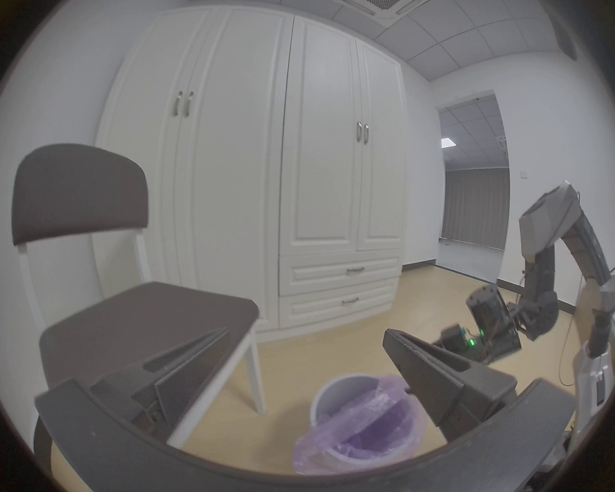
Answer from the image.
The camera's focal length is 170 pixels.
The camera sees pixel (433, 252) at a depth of 84 in.
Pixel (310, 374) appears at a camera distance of 23 in.
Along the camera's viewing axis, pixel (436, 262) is 89 in out.
